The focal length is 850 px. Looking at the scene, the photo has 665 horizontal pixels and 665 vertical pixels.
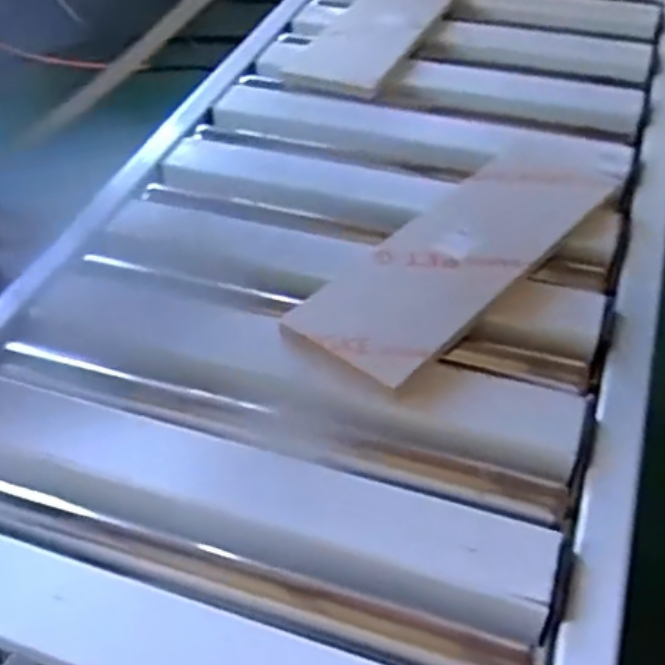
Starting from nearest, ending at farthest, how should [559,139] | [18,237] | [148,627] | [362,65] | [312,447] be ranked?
[148,627] → [312,447] → [559,139] → [362,65] → [18,237]

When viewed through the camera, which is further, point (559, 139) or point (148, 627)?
point (559, 139)

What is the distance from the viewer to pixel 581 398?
0.848 m

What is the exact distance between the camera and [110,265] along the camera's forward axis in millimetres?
1005

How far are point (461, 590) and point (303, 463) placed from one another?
0.605 feet

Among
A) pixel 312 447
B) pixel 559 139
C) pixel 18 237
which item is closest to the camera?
pixel 312 447

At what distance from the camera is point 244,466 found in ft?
2.648

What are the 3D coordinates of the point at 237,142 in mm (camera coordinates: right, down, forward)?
(-140, -279, 1253)

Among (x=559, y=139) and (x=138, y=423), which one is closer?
(x=138, y=423)

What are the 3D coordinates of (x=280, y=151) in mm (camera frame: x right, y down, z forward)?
(-76, -262, 1235)

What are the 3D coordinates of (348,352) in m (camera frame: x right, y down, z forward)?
(0.016, 0.021, 0.873)

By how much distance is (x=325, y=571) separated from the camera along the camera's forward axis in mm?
749

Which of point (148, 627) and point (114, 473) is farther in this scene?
point (114, 473)

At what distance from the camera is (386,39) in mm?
1457

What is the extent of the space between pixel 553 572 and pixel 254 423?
1.013 feet

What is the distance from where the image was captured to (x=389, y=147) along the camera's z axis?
4.010 ft

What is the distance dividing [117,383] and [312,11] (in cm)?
97.8

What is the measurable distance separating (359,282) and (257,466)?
0.259m

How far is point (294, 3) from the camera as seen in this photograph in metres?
1.658

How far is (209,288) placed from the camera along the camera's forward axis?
97.4 centimetres

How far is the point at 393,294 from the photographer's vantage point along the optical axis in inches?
37.06

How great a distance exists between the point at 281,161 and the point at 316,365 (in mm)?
440

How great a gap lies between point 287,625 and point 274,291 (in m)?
0.393
